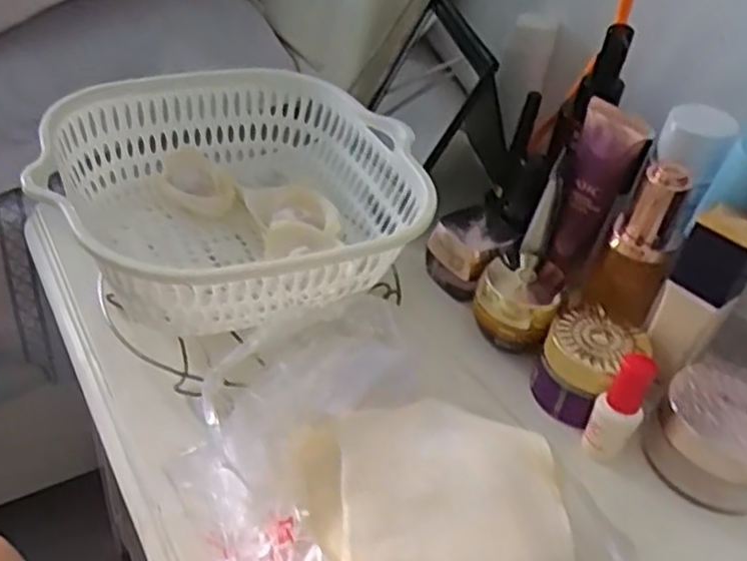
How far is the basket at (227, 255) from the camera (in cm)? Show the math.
Edges: (20, 187), (415, 138)
Physical size ≈ 24.8 cm
Apparent size = √((415 − 20)² + (187 − 138)²) = 398 px
Focal length ≈ 750 px
Distance from the camera = focal length × physical size ÷ apparent size = 750 × 24.8 ÷ 398 = 46.7 cm
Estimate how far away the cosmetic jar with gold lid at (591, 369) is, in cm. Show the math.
Edges: (639, 329), (555, 419)
Physical size ≈ 7.1 cm
Apparent size = √((639 − 555)² + (419 − 329)²) = 123 px
Distance from the camera = focal length × physical size ÷ apparent size = 750 × 7.1 ÷ 123 = 43.3 cm
